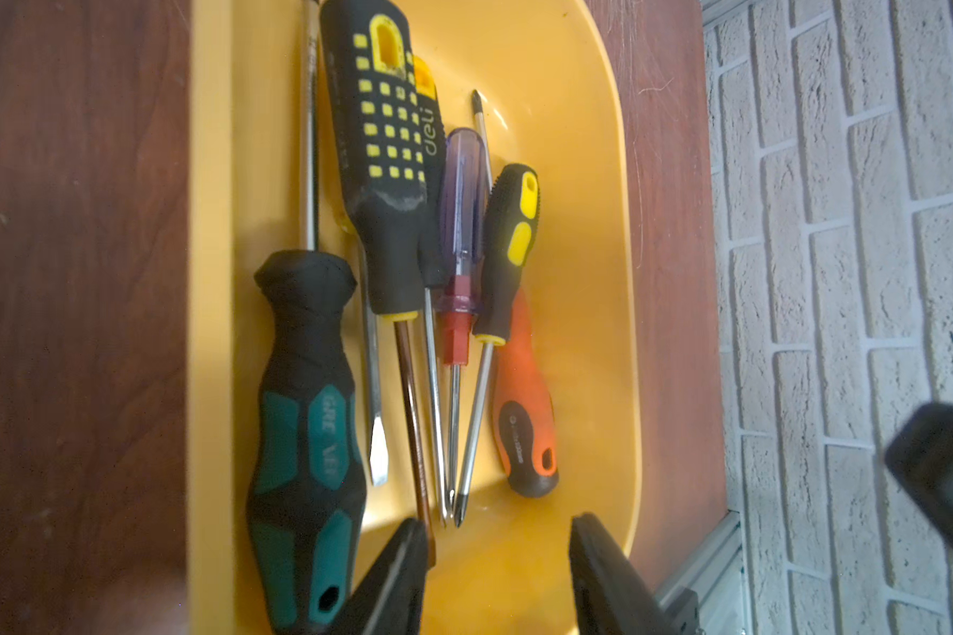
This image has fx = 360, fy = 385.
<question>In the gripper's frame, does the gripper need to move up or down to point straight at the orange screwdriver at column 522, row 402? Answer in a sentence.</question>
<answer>Shift down.</answer>
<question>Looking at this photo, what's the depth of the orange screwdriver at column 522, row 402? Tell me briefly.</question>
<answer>170mm from the camera.</answer>
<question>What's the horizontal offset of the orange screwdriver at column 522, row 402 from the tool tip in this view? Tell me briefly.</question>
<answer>Looks like 9mm right.</answer>
